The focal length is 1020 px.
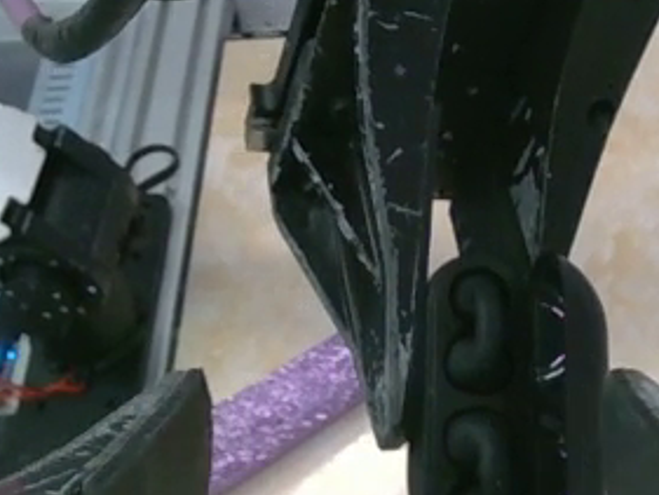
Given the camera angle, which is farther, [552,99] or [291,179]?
[291,179]

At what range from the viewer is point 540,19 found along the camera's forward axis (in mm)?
236

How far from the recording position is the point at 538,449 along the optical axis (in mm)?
212

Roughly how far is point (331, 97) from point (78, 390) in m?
0.401

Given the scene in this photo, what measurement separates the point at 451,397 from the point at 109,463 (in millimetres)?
119

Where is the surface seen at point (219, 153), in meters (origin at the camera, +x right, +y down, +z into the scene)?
(-0.072, -0.063, 0.697)

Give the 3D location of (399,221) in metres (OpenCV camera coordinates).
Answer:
(0.016, -0.006, 0.224)

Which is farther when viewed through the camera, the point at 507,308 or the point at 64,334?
the point at 64,334

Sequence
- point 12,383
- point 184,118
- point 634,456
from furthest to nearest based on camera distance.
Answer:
point 184,118 > point 12,383 > point 634,456

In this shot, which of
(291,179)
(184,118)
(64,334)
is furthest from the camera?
(184,118)

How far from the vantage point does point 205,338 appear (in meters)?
0.618

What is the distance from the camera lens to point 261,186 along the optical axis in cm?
67.6

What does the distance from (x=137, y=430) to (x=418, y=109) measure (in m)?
0.122

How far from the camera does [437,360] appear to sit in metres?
0.217

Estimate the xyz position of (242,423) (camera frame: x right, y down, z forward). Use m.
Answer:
(-0.044, 0.092, 0.538)

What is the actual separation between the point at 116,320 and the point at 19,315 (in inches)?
2.57

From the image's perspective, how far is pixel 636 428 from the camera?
0.123 meters

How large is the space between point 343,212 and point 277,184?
0.092 ft

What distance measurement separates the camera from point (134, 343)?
60.6 centimetres

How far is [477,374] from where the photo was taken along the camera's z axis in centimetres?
21.3

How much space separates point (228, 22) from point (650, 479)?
0.704 meters

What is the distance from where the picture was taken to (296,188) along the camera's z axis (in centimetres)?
26.5

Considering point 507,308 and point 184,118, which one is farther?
point 184,118
